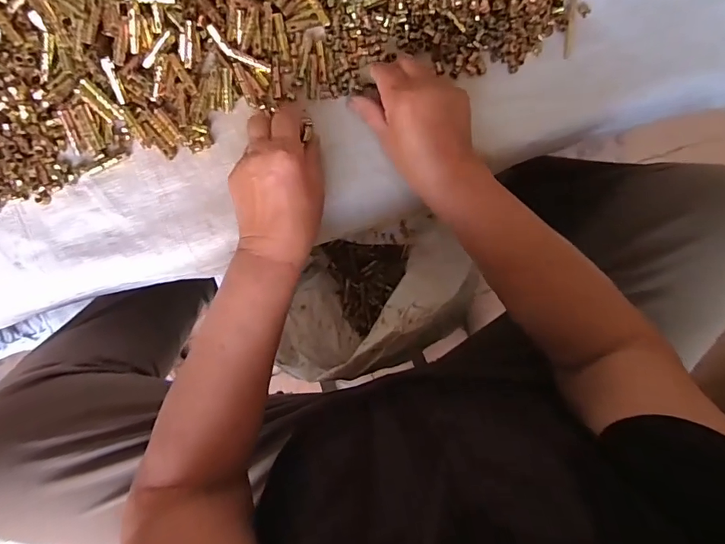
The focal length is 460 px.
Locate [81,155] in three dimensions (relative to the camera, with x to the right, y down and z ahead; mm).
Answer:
(-258, -107, 424)

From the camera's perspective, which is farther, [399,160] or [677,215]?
[677,215]

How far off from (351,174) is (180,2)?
0.686ft

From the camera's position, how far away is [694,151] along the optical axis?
1064 millimetres

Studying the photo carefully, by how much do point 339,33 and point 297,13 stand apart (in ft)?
0.142

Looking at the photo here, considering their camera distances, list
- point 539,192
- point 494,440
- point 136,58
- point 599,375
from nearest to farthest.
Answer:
point 494,440 < point 599,375 < point 136,58 < point 539,192

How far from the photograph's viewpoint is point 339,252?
0.724m

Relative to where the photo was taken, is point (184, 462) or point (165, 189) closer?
point (184, 462)

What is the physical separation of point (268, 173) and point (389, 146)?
0.111m

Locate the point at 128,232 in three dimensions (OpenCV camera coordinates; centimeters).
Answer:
(-22.0, -3.7, 43.5)

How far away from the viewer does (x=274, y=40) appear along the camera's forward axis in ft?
1.419

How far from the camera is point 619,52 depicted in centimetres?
46.1

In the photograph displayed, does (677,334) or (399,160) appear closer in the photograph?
(399,160)

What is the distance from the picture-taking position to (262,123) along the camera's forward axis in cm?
39.2

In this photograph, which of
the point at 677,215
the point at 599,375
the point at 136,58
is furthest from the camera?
the point at 677,215

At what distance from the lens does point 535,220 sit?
0.409 m

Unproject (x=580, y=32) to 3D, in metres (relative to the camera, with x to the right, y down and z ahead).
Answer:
(0.216, -0.238, 0.457)

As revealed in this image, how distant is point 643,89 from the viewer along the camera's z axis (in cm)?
46.2

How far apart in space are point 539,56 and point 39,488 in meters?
0.629

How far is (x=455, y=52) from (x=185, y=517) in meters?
0.455

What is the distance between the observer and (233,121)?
17.30 inches

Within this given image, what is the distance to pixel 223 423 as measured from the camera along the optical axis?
36.4 centimetres

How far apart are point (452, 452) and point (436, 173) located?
0.741 ft
